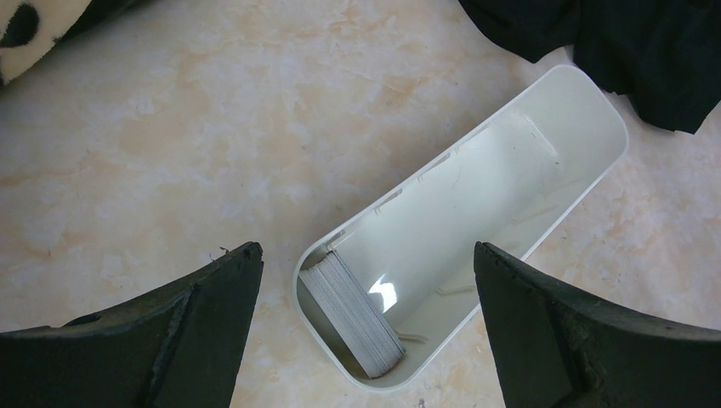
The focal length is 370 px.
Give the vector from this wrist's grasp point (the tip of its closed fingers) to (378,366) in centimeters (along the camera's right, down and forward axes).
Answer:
(0.8, 8.8, 9.2)

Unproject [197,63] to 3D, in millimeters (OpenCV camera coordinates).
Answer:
(-148, -123, 320)

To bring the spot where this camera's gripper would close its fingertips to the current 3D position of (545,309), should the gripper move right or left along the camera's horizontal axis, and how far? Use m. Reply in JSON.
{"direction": "right", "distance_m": 0.044}

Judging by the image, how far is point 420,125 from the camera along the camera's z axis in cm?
36.9

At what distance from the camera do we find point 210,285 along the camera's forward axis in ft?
0.333

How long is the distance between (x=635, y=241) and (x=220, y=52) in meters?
0.479

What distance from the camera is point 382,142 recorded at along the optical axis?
0.351 meters

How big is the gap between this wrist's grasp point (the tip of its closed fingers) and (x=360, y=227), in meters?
0.170

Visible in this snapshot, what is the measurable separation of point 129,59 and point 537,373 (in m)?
0.360

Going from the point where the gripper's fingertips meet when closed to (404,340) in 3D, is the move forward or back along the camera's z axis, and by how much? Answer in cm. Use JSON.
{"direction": "forward", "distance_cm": 13.5}

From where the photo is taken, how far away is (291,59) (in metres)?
0.348

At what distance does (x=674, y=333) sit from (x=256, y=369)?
266mm

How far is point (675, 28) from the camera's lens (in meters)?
0.439

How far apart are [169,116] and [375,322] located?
233 mm

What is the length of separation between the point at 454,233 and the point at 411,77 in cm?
16.8

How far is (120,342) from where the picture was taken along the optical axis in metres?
0.064

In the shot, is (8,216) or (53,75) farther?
(53,75)

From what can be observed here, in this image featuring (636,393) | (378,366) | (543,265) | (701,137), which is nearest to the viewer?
(636,393)

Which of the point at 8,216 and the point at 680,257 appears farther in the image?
the point at 680,257

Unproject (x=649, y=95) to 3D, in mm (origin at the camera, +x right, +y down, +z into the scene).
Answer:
(339, -130, 436)

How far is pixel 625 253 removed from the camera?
40.1 cm

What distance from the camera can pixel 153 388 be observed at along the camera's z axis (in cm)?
7.5

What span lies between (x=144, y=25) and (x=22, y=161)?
14.7cm

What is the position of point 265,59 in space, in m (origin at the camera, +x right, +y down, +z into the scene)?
(-0.094, -0.135, 0.340)

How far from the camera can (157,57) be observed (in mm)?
311

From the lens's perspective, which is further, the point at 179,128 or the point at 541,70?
the point at 541,70

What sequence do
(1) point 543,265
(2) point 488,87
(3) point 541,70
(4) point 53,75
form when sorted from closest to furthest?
(4) point 53,75, (1) point 543,265, (2) point 488,87, (3) point 541,70
